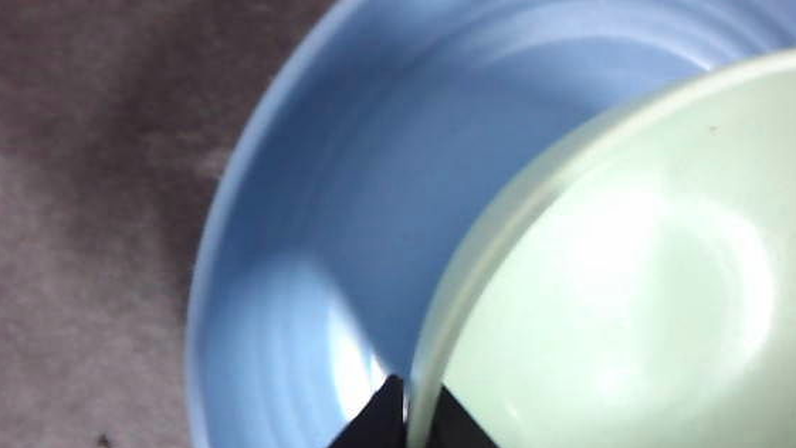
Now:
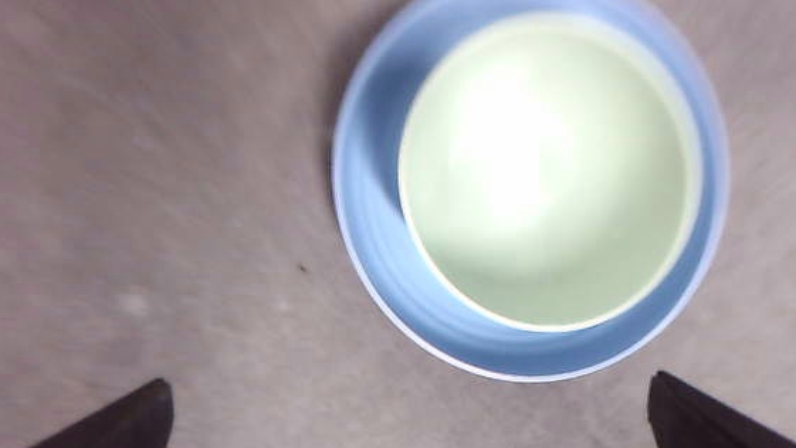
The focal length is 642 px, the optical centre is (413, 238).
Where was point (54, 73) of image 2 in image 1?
out of view
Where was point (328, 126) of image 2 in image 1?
[205, 127]
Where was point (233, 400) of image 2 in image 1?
out of view
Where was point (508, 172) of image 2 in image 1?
[576, 285]
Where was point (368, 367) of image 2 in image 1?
out of view
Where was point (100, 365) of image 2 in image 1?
out of view
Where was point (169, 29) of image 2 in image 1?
out of view
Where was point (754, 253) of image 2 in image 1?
out of view
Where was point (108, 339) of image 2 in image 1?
out of view
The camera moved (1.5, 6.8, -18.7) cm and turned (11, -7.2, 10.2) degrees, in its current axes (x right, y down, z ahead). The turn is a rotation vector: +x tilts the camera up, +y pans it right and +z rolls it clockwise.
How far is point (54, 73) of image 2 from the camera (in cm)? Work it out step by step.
Match in image 1: out of view, so can't triangulate
Estimated depth ~ 31.6 cm
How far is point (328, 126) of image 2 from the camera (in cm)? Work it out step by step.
Match in image 1: (205, 127)
Lens distortion: small
With the camera's turn undone = (205, 127) rotated by (-11, 7.2, -10.2) degrees = (288, 282)
Parallax in y = 282 - 126 = 156 px
Pixels from centre = 282 - 238 = 44 px
Depth = (focal length * move down - pixels from centre * move ahead) / parallax = (642 * 6.8 - 44 * (-18.7)) / 156 = (4365.6 - (-822.8)) / 156 = 5188.4 / 156 = 33.3 cm
